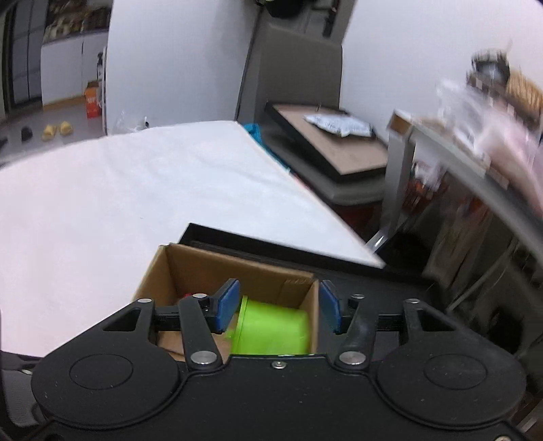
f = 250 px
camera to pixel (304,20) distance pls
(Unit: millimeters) 921
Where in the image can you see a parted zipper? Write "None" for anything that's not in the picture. None
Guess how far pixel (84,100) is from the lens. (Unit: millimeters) 1587
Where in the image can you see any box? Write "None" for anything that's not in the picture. (190,268)
